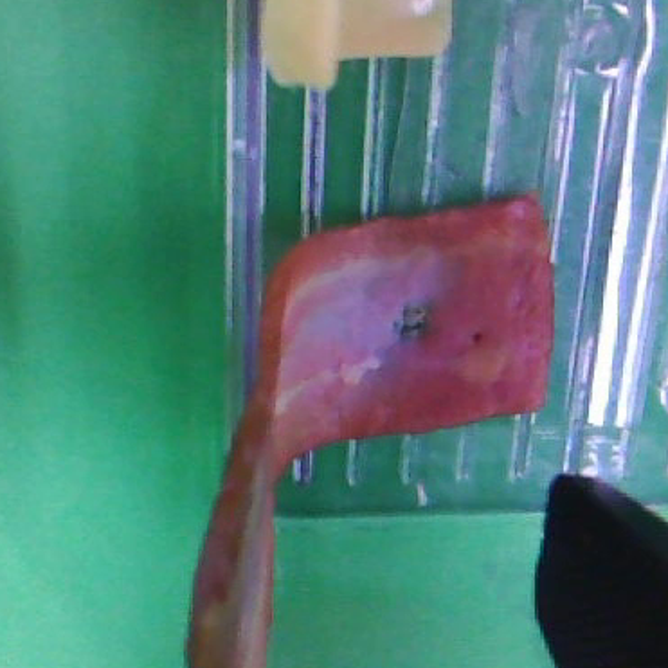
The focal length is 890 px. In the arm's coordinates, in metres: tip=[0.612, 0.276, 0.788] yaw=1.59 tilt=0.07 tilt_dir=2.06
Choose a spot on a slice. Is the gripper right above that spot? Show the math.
Slice: pixel (407, 323)
Spot straight below the gripper: (233, 542)
Gap right in the picture: about 0.036 m
Gap up in the picture: about 0.013 m
Picture right, in the arm's axes = (cos(yaw), sin(yaw)) = (cos(1.59), sin(1.59)) = (-0.019, 1.000)
Picture up, in the arm's axes = (-sin(yaw), cos(yaw)) = (-1.000, -0.019)
Move = gap right * picture right + gap up * picture up = 0.036 * (-0.019, 1.000) + 0.013 * (-1.000, -0.019) = (-0.014, 0.036) m
Goal = tip + move = (0.612, 0.276) + (-0.014, 0.036) = (0.598, 0.312) m
Length of the move = sqrt((-0.014)^2 + 0.036^2) = 0.039 m
Lined up (within 0.02 m)? 0.039 >= 0.02, so no
